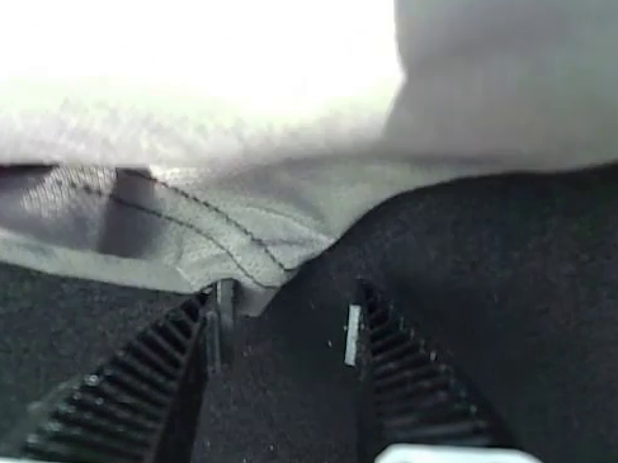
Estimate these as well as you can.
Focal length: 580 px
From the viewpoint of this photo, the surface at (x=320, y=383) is 0.17 m away.
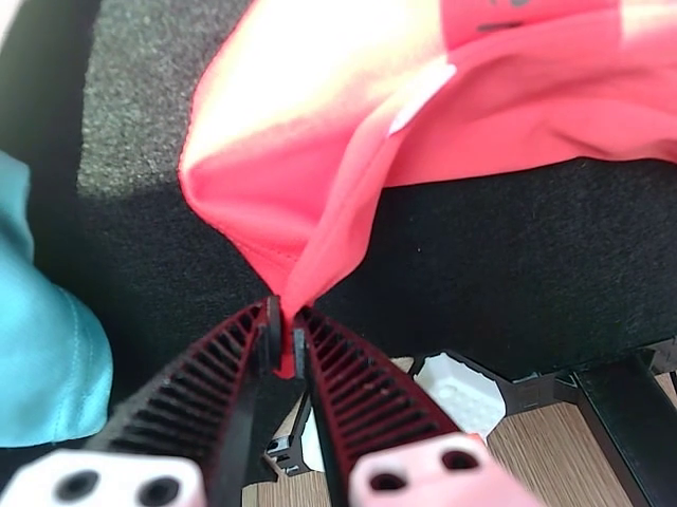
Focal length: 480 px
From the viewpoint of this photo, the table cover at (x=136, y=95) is 0.13 m away.
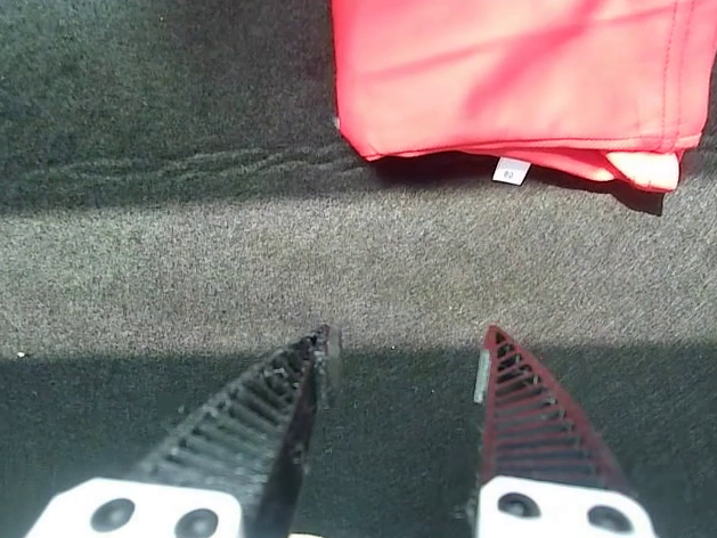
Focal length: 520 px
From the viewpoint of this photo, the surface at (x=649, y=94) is 0.22 m away.
